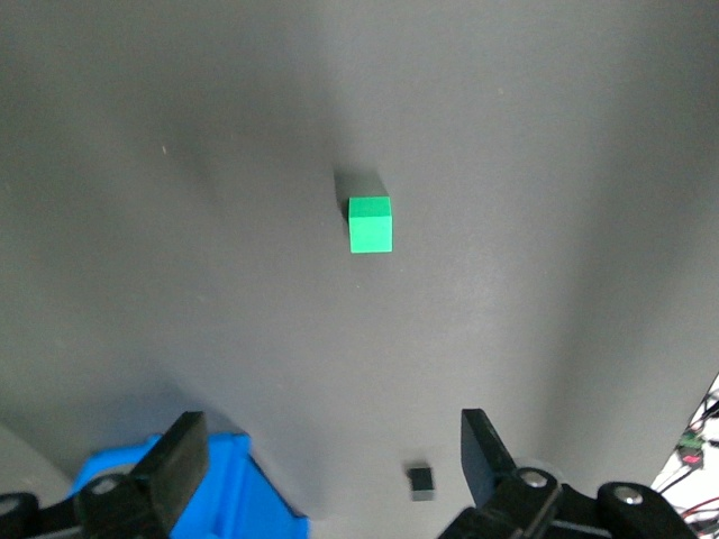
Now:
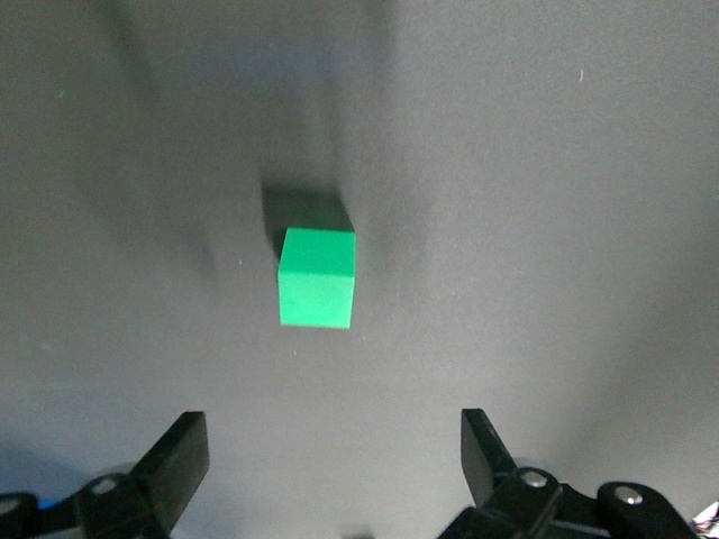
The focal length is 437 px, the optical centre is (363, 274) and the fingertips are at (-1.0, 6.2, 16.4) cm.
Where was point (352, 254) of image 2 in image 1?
[389, 207]
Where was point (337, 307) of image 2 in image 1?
[383, 237]
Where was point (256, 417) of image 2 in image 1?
[333, 342]
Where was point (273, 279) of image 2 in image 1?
[344, 229]
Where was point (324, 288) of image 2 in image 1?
[375, 225]
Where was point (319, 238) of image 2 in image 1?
[369, 201]
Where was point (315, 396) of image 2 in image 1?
[373, 320]
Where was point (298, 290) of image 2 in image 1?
[360, 228]
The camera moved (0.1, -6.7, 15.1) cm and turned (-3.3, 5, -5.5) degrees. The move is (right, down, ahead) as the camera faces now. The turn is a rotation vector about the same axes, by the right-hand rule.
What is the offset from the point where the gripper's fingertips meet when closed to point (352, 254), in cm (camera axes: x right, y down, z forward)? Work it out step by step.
Match in image 1: (389, 207)
Lens distortion: small
Corrected for the turn = (389, 207) rotated by (3.3, -5, 5.5) degrees = (359, 182)
Parallax in y = 182 - 254 = -72 px
Pixels from centre = 182 - 274 = -92 px
Depth = (focal length * move down - pixels from centre * move ahead) / parallax = (437 * (-6.7) - (-92) * 15.1) / (-72) = (-2927.9 - (-1389.2)) / (-72) = -1538.7 / (-72) = 21.4 cm
Right of the camera = (x - centre x) * depth / focal length = (352 - 363) * 21.4 / 437 = -0.5 cm
Down from the camera = (y - centre y) * depth / focal length = (254 - 274) * 21.4 / 437 = -1.0 cm
From the fingertips = (right, down, depth) - fingertips = (-0.5, -1.0, 21.4) - (-1.0, 6.2, 16.4) = (0.5, -7.2, 5.0) cm
Between the fingers? no
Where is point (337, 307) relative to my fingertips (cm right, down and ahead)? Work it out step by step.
Match in image 1: (383, 237)
Lens distortion: small
Corrected for the turn = (383, 237) rotated by (3.3, -5, 5.5) degrees = (350, 212)
Parallax in y = 212 - 307 = -95 px
Pixels from centre = 212 - 274 = -62 px
Depth = (focal length * move down - pixels from centre * move ahead) / parallax = (437 * (-6.7) - (-62) * 15.1) / (-95) = (-2927.9 - (-936.2)) / (-95) = -1991.7 / (-95) = 21.0 cm
Right of the camera = (x - centre x) * depth / focal length = (337 - 363) * 21.0 / 437 = -1.2 cm
Down from the camera = (y - centre y) * depth / focal length = (307 - 274) * 21.0 / 437 = 1.6 cm
From the fingertips = (right, down, depth) - fingertips = (-1.2, 1.6, 21.0) - (-1.0, 6.2, 16.4) = (-0.2, -4.6, 4.6) cm
Between the fingers? no
